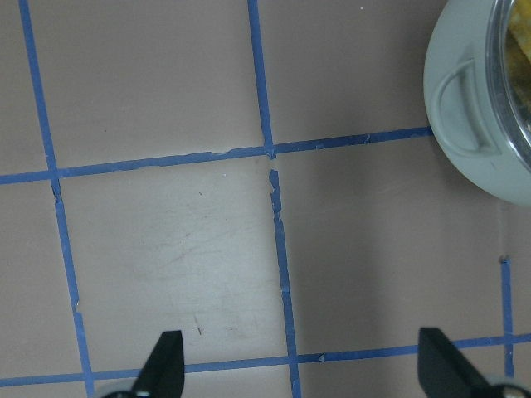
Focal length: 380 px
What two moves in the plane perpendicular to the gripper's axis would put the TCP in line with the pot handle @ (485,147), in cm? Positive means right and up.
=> (14.9, 8.2)
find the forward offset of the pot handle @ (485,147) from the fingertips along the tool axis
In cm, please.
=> 13.7
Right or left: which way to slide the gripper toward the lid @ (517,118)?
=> right
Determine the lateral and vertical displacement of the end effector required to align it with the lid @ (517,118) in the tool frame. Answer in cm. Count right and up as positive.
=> (16.2, 10.2)
